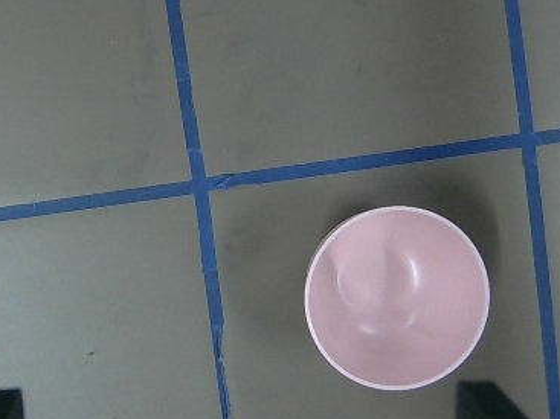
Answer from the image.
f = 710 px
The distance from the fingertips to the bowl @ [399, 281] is 0.375 metres.
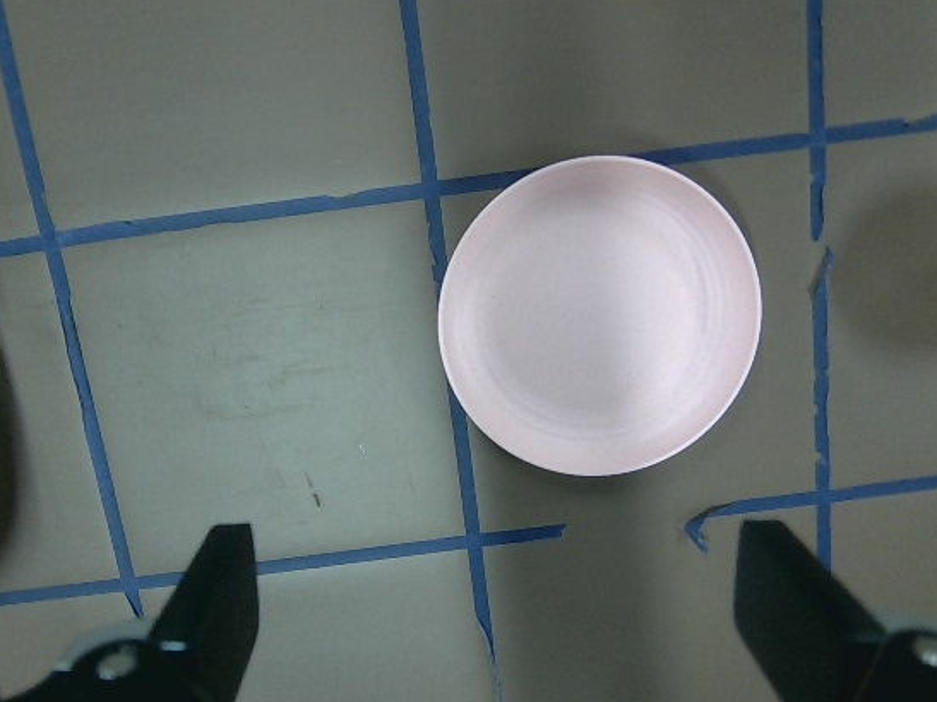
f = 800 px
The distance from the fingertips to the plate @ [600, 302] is 0.369 metres.
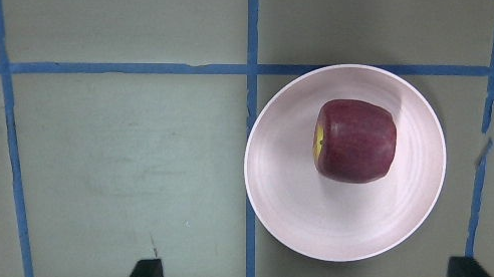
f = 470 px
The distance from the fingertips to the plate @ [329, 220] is 0.343 metres.
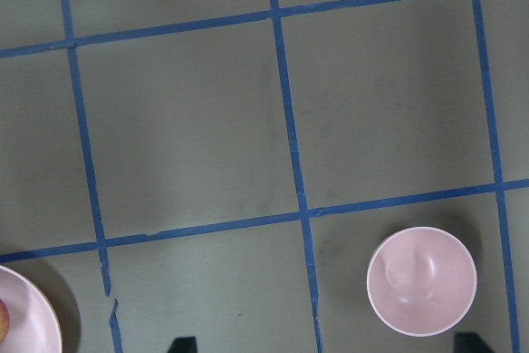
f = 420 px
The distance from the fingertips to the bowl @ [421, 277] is 0.375 metres.
